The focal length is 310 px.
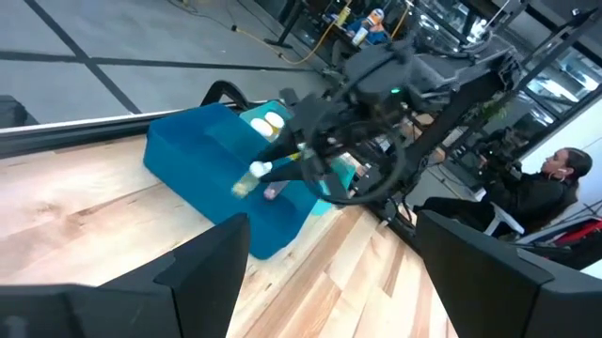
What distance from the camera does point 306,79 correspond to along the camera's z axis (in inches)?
162.35

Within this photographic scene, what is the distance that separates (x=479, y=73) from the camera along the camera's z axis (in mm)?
439

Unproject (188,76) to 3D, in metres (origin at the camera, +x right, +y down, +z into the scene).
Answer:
(-0.934, -0.774, 2.455)

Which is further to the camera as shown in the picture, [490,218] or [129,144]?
[490,218]

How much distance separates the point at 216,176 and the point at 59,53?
76.25 inches

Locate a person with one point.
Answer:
(551, 183)

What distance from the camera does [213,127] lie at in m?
0.579

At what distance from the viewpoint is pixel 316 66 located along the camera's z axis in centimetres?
454.2

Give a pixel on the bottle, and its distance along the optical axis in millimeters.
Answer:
(246,180), 445 millimeters

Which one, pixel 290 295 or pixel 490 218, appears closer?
pixel 290 295

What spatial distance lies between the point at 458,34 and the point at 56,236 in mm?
4720

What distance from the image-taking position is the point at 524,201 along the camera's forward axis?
5.731 ft

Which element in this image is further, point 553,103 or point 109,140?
point 553,103

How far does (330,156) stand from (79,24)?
2.532 metres

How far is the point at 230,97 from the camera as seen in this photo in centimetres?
69.6

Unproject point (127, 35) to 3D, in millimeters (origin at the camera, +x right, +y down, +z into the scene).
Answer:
(-1380, -1071, 2357)

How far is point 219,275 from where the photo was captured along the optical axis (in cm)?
7.9

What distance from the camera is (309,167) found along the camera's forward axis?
0.373 meters

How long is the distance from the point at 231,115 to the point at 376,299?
42.4cm
